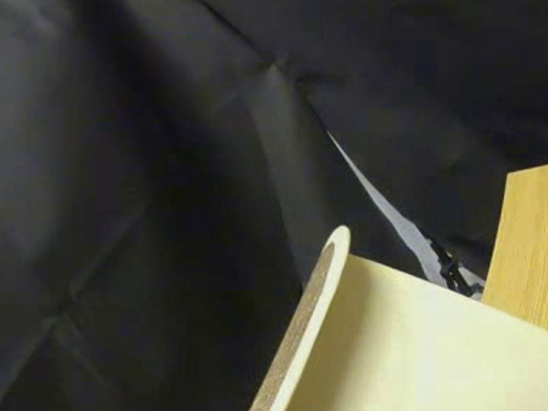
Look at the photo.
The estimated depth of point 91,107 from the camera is 26.0 in.
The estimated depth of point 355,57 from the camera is 30.8 in.
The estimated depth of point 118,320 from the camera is 23.4 in.
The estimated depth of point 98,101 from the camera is 26.4 in.
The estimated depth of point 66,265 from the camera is 22.5 in.
